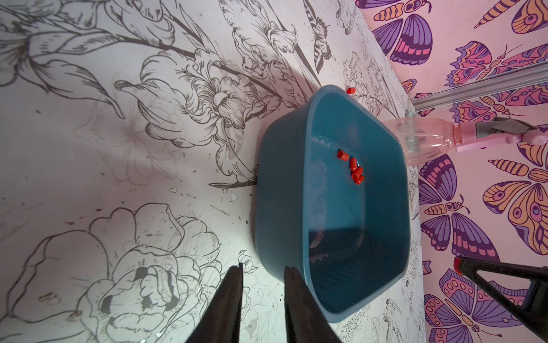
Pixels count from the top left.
The distance between the camera and the glossy teal storage box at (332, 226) comes out to 24.9 centimetres.
Horizontally, the glossy teal storage box is offset from the gripper to the right.
The gripper's remaining advance to be level with the pink spray bottle is 22.7 centimetres.
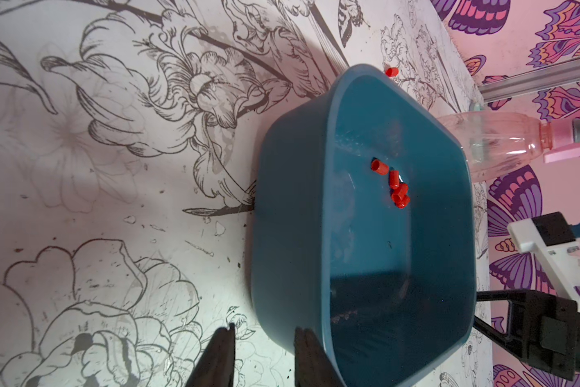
The distance between the camera and the glossy teal storage box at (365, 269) comes out to 24.5 centimetres.
Horizontally, the glossy teal storage box is offset from the gripper to the right.
